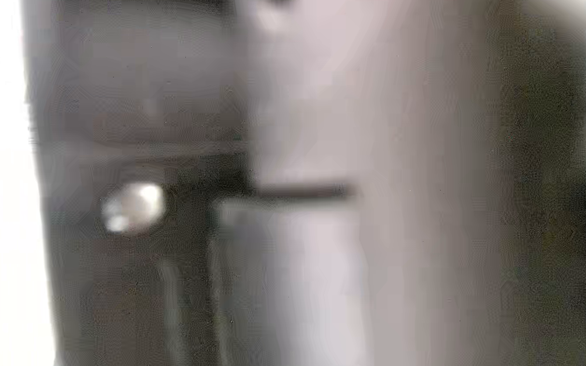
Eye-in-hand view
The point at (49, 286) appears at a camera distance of 3 centimeters.
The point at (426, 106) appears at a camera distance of 3 centimeters.
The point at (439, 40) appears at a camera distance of 3 centimeters.
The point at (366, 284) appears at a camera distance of 3 centimeters.
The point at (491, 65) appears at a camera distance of 3 centimeters.
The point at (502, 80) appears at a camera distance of 3 centimeters.
